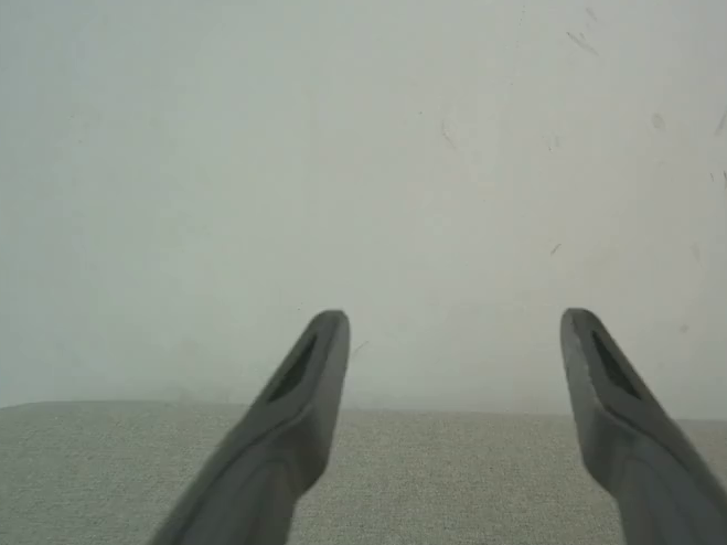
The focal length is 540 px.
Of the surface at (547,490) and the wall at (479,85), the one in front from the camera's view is the surface at (547,490).
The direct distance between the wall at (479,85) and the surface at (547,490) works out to thirty-five centimetres.
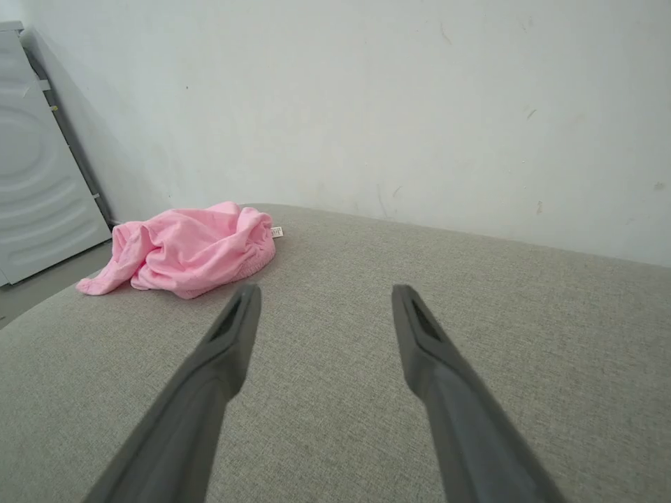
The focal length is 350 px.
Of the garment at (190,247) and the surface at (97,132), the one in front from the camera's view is the garment at (190,247).
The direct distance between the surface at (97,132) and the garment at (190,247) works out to one hundred twenty-nine centimetres.
